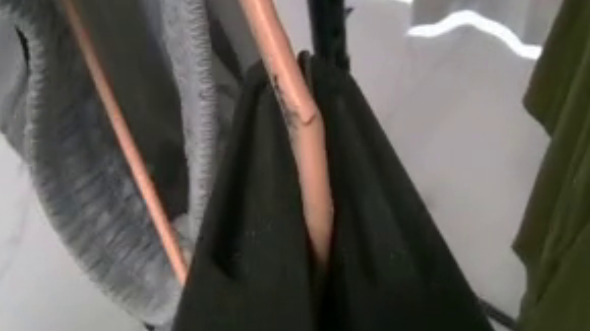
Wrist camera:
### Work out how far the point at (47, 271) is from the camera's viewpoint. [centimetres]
roughly 123.7 cm

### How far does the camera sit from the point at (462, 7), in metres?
roughly 1.493 m

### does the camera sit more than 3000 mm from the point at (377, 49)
nope

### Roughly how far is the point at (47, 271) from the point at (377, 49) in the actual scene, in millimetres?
roughly 852 mm

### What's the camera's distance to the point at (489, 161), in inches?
roughly 51.4 in

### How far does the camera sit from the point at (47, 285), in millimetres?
roughly 1219 mm

